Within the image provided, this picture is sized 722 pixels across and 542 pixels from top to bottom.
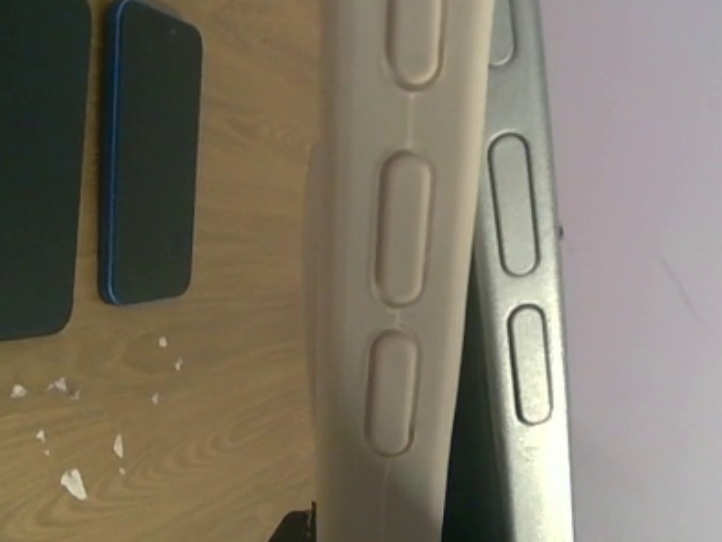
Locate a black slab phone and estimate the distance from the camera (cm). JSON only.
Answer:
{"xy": [6, 145], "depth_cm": 27.6}

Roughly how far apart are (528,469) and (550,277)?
0.060ft

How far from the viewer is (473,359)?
0.067 m

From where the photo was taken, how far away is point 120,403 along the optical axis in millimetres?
367

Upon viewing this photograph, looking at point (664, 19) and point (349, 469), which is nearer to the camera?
point (349, 469)

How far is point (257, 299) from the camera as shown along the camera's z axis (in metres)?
0.508

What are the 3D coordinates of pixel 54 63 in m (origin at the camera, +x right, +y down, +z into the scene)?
(-0.125, -0.085, 0.296)

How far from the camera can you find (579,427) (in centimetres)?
72.4

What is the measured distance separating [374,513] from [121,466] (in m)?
0.345

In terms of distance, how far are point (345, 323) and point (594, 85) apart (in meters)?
0.724

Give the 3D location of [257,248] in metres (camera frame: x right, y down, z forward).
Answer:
(-0.072, -0.016, 0.502)

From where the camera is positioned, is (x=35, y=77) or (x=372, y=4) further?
(x=35, y=77)

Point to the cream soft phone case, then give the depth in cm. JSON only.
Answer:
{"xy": [398, 216], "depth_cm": 5.4}

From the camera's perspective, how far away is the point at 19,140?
0.282 m

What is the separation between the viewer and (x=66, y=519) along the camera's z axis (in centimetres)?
33.4

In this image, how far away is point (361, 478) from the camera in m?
0.061

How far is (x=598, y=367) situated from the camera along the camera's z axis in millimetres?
718

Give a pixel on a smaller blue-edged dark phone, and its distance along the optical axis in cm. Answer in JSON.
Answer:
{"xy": [153, 152], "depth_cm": 36.4}

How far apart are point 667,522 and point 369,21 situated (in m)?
0.767

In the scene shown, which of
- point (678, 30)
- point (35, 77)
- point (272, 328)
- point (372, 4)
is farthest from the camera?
point (678, 30)
